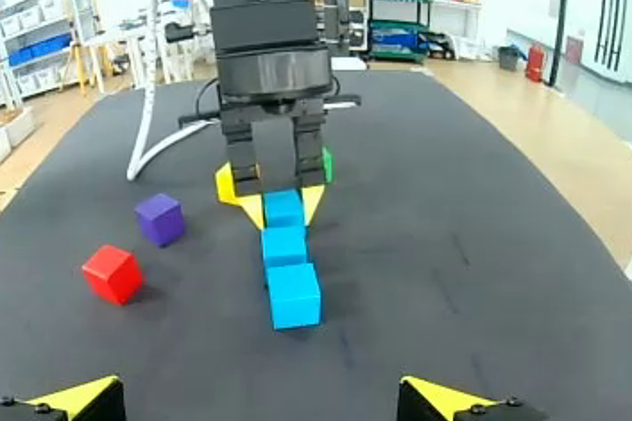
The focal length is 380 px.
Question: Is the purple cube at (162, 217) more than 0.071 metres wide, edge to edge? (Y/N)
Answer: N

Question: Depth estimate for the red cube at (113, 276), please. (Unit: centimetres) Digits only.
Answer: 25.2

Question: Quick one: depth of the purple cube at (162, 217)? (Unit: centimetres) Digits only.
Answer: 30.2

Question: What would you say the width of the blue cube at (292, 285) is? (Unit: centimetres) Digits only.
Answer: 3.1

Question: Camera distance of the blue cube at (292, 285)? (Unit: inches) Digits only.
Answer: 9.3

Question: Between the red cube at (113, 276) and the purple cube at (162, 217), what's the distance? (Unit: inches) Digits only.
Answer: 2.8

